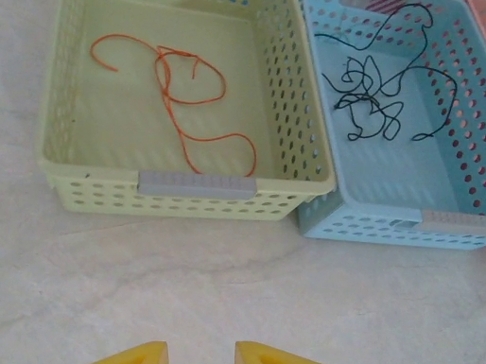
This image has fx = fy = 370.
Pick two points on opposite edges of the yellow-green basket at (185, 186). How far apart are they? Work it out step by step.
True size ~ 20.8 cm
Opposite edges: (43, 106), (320, 106)
Size in pixels = 320 - 43 = 277 px
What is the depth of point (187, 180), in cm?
24.1
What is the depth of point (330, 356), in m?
0.30
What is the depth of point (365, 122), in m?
0.41
